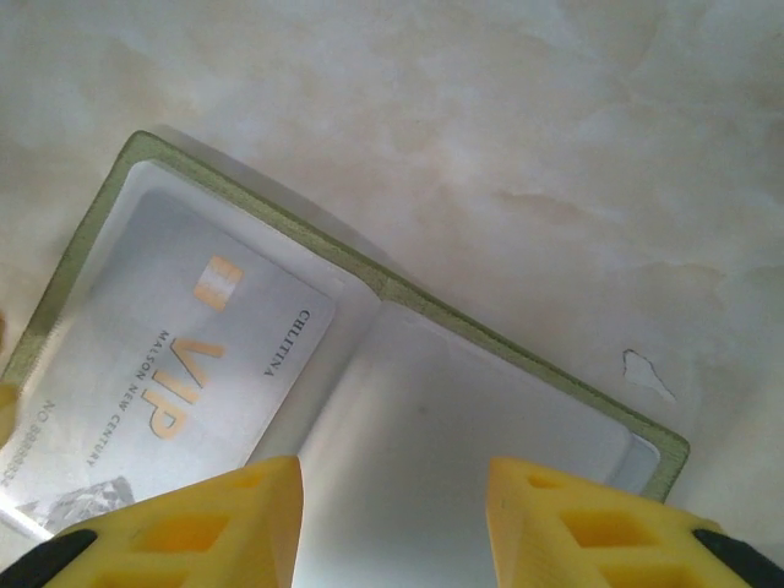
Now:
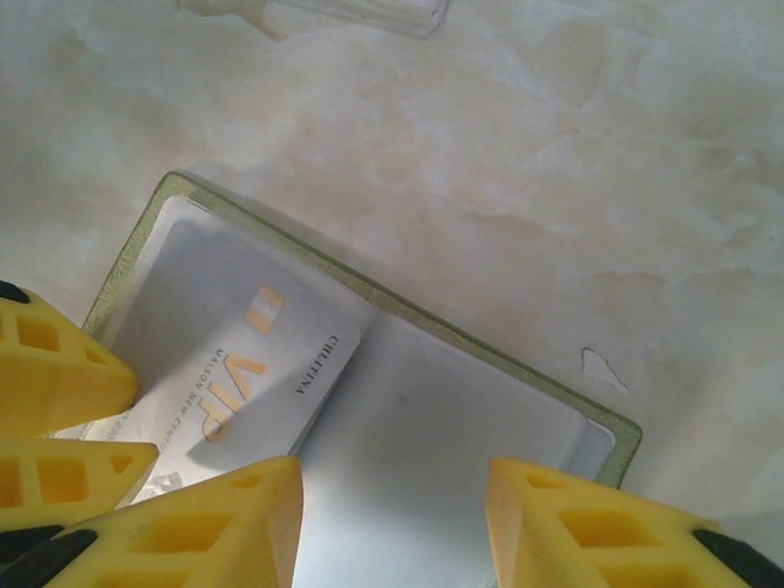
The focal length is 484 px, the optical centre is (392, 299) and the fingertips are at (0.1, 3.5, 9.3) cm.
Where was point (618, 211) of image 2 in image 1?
[671, 193]
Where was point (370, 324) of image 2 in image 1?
[373, 313]
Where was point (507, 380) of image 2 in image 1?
[541, 387]
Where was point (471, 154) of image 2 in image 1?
[501, 123]
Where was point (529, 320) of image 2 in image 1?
[565, 317]
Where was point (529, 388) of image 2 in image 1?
[566, 397]
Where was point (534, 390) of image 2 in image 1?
[572, 399]
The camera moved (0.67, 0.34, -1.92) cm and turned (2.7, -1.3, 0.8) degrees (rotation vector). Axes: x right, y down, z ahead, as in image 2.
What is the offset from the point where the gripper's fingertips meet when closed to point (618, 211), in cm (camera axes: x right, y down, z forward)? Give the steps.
In image 1: (671, 193)
Lens distortion: small
With the camera's turn undone = (671, 193) rotated by (-2.7, 1.3, -0.8) degrees = (682, 211)
Parallax in x = 682 − 618 = 64 px
Pixels from centre = 682 − 392 = 290 px
Depth = (focal length × move right − pixels from centre × move ahead) / parallax = (484 × 0.67 − 290 × (-1.92)) / 64 = (324.28 − (-556.8)) / 64 = 881.08 / 64 = 13.8 cm
Right of the camera = (x − centre x) × depth / focal length = (618 − 392) × 13.8 / 484 = 6.4 cm
Down from the camera = (y − centre y) × depth / focal length = (211 − 299) × 13.8 / 484 = -2.5 cm
Offset = (right, down, depth) − fingertips = (6.4, -2.5, 13.8) − (0.1, 3.5, 9.3) = (6.3, -6.0, 4.5) cm
Would closing now pinch that exact spot? no
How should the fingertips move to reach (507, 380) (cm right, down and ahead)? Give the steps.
In image 1: (541, 387)
Lens distortion: small
With the camera's turn undone = (541, 387) rotated by (-2.7, 1.3, -0.8) degrees = (556, 409)
Parallax in x = 556 − 507 = 49 px
Pixels from centre = 556 − 392 = 164 px
Depth = (focal length × move right − pixels from centre × move ahead) / parallax = (484 × 0.67 − 164 × (-1.92)) / 49 = (324.28 − (-314.88)) / 49 = 639.16 / 49 = 13.0 cm
Right of the camera = (x − centre x) × depth / focal length = (507 − 392) × 13.0 / 484 = 3.1 cm
Down from the camera = (y − centre y) × depth / focal length = (380 − 299) × 13.0 / 484 = 2.2 cm
Offset = (right, down, depth) − fingertips = (3.1, 2.2, 13.0) − (0.1, 3.5, 9.3) = (3.0, -1.3, 3.7) cm
Would closing now pinch that exact spot? no
